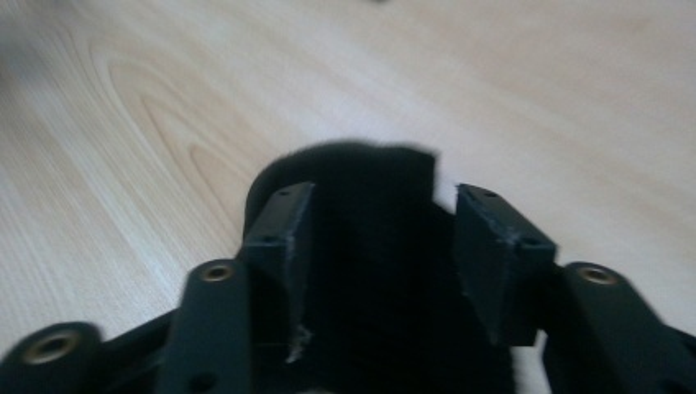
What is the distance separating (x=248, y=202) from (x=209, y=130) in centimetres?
6.2

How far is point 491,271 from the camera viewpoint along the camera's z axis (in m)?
0.077

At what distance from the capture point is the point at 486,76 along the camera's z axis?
183mm

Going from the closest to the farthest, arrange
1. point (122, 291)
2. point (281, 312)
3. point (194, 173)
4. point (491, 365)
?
point (281, 312) < point (491, 365) < point (122, 291) < point (194, 173)

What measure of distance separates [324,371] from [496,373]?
0.146 feet

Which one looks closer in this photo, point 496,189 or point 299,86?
point 496,189

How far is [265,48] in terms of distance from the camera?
203 mm

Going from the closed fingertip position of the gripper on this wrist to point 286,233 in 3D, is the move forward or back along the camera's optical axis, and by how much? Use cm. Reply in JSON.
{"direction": "back", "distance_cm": 3.9}

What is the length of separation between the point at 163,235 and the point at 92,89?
0.108 meters

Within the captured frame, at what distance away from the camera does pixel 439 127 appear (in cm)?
16.8

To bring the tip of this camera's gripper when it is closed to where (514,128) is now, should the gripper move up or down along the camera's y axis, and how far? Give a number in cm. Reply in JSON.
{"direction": "up", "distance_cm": 3.8}

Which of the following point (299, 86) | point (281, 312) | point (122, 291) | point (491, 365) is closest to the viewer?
point (281, 312)

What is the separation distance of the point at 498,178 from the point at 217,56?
0.535 feet

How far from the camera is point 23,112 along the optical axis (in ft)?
0.615

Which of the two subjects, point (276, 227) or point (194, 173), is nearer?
point (276, 227)

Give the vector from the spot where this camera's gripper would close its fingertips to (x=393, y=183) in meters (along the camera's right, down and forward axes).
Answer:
(0.006, -0.011, 0.007)

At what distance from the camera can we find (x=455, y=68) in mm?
187

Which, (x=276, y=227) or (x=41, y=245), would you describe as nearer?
(x=276, y=227)

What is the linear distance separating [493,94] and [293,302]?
0.152m

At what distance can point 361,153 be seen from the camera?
12.7 centimetres

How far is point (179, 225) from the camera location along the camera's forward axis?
0.493ft

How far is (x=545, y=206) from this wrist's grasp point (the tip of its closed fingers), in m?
0.080

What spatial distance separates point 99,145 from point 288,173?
115mm

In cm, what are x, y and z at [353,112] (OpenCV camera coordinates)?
(0.3, -4.1, 17.6)

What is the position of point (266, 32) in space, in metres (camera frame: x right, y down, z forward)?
(-0.048, -0.097, 0.210)

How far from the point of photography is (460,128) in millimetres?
167

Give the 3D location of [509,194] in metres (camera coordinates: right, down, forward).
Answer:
(0.068, -0.001, 0.149)
